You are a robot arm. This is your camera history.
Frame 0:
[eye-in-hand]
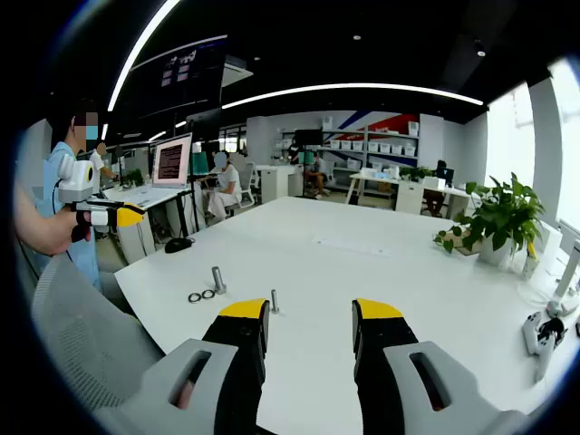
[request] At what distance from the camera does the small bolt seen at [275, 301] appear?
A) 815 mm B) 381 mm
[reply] B)
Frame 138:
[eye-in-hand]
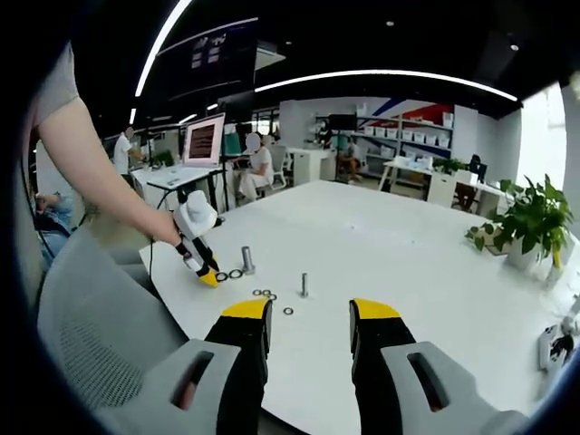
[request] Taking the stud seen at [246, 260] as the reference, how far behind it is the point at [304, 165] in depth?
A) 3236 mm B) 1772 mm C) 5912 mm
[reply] A)
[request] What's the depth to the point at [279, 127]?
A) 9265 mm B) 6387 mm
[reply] B)
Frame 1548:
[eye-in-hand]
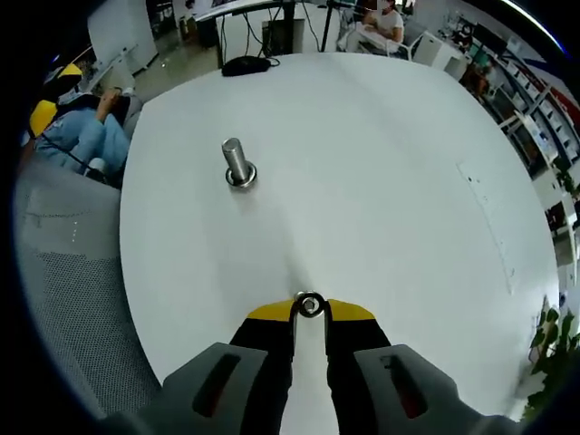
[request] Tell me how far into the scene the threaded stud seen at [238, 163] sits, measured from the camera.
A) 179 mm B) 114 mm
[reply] A)
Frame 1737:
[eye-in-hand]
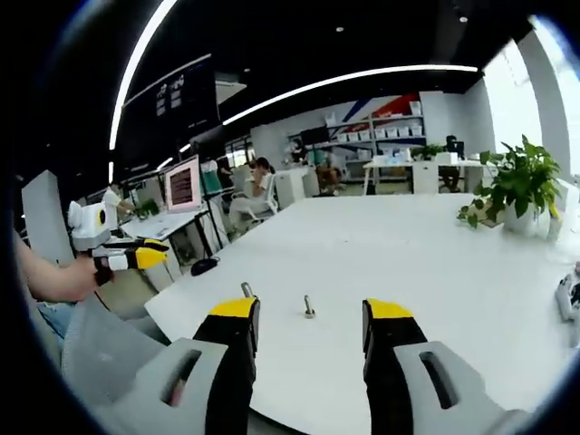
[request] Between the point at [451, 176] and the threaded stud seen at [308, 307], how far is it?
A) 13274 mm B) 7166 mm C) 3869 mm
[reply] C)
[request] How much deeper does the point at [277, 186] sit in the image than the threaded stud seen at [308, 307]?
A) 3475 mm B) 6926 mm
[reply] A)
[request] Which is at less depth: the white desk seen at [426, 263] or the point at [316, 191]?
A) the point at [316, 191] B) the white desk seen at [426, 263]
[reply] B)
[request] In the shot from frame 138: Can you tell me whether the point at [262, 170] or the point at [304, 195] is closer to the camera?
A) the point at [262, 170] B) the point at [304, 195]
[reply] B)
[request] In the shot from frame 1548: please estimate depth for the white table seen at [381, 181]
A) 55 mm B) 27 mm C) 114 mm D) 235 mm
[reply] D)
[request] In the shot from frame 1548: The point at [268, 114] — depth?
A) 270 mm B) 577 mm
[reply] A)
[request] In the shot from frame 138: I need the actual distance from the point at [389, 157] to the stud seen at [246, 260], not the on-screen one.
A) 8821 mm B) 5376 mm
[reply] B)
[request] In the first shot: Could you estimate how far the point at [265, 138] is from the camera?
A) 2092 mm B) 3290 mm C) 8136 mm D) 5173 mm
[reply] D)
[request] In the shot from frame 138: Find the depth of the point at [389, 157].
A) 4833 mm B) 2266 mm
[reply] A)
